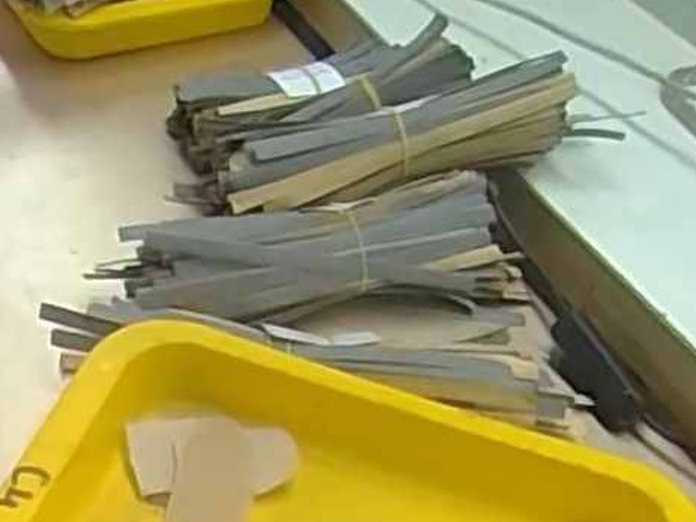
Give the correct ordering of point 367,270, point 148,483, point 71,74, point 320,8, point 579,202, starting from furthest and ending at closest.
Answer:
point 320,8
point 71,74
point 579,202
point 367,270
point 148,483

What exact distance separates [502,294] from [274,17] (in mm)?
279

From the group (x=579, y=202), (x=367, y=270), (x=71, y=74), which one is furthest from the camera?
(x=71, y=74)

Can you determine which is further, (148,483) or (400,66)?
(400,66)

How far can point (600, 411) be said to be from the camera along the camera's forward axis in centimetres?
45.3

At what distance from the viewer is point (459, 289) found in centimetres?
49.3

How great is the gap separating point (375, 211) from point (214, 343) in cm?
11.5

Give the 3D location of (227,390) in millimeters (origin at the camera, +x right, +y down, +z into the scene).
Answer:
(-52, 56, 421)

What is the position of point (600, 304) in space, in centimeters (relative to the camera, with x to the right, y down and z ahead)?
(13.0, 2.2, 50.7)

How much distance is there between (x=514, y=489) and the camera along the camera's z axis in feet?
1.338

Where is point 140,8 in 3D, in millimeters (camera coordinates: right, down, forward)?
(-127, -155, 595)

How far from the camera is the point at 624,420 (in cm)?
45.2

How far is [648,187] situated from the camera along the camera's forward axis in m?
0.549

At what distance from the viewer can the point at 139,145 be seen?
22.38 inches

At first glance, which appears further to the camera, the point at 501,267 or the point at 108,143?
the point at 108,143

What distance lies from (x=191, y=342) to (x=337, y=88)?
210 mm

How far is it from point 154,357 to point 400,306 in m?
0.137

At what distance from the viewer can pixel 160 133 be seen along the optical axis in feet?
1.904

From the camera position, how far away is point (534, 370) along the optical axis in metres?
0.451

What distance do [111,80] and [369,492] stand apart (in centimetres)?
34.1

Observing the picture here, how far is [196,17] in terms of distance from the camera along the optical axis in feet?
2.034

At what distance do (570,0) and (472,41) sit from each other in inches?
4.70
